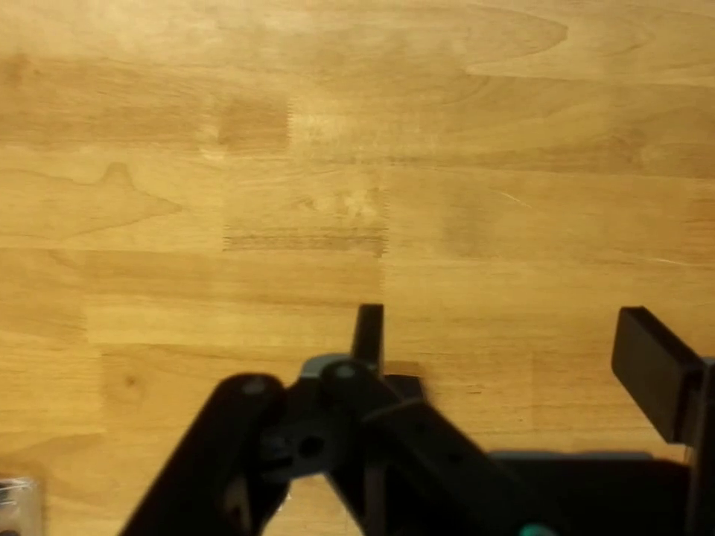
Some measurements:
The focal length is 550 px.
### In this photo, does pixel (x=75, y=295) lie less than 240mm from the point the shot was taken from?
no

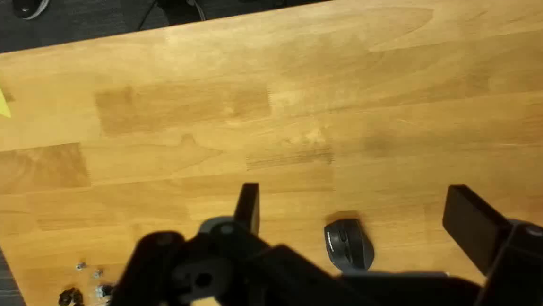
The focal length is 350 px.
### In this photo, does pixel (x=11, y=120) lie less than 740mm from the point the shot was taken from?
yes

